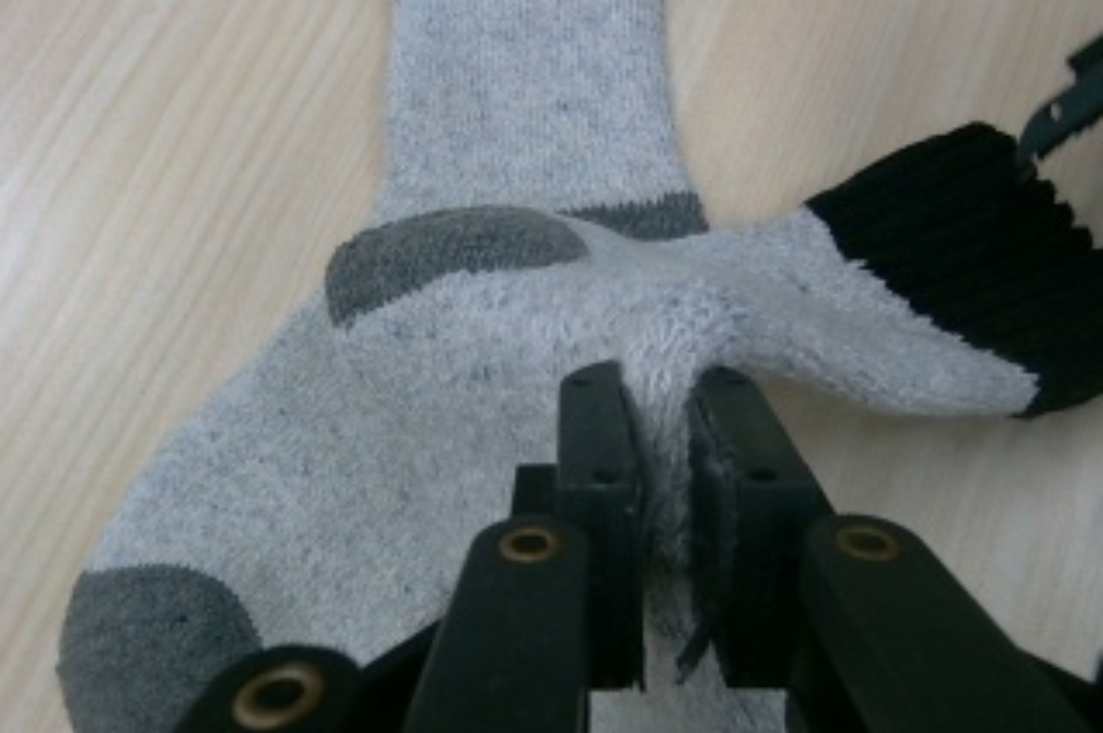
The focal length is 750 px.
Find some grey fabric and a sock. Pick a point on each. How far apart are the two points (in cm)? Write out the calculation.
Grey fabric: at (157, 631), depth: about 18.7 cm
Sock: at (312, 499), depth: about 19.9 cm
Difference across the image: about 4.7 cm
Depth difference = 19.9 - 18.7 = 1.2 cm
Straight-line distance = sqrt(difference across the image^2 + depth difference^2) = sqrt(4.7^2 + 1.2^2) = 4.9 cm
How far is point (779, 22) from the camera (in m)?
0.240
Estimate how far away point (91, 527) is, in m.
0.207
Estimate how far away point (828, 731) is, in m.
0.068
